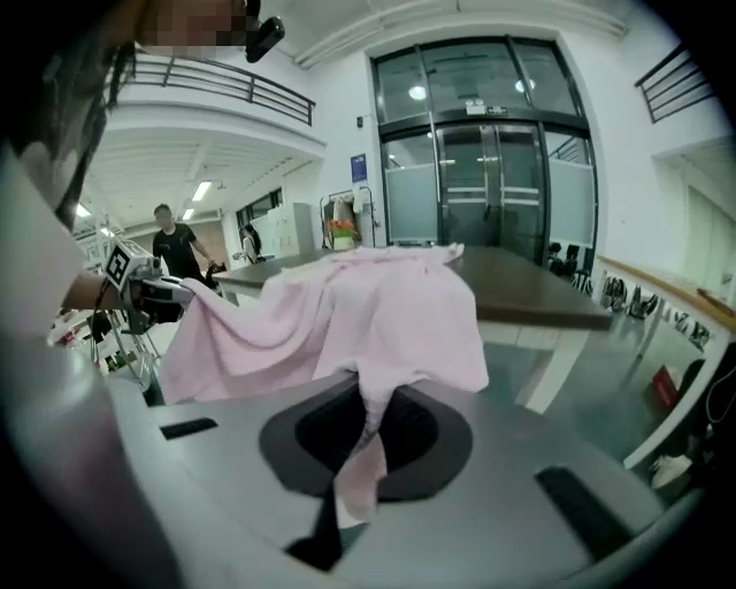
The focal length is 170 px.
<question>Does the gap between the lens and the spot at pixel (492, 176) exceed 2.9 ft? Return JSON.</question>
<answer>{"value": true}</answer>
<question>Is it more than 12 ft from the camera to the spot at pixel (418, 132)? Return JSON.</question>
<answer>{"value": false}</answer>
<question>I want to know how far the spot at pixel (266, 237) is from the camera. (Unit: feet) Round it. Return JSON.</question>
<answer>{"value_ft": 16}</answer>
<question>Quick one: depth of the spot at pixel (245, 207) in feet? Round it. Return JSON.</question>
<answer>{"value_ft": 17}</answer>
<question>Give the depth of the spot at pixel (452, 151) relative to the camera. (Unit: feet) Round it. Return JSON.</question>
<answer>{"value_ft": 7}</answer>
